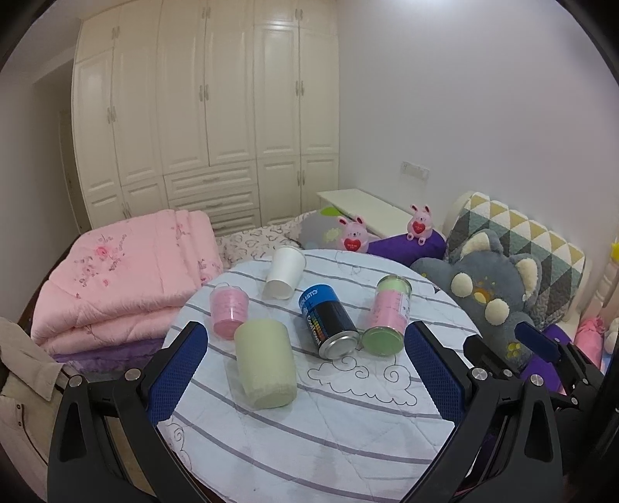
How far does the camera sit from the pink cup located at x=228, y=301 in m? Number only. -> 0.353
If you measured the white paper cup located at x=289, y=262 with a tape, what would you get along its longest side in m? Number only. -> 0.105
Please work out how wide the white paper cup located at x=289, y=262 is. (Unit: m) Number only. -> 0.060
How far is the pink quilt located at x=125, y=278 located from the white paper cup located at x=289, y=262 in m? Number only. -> 0.719
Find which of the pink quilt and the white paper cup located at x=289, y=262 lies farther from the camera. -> pink quilt
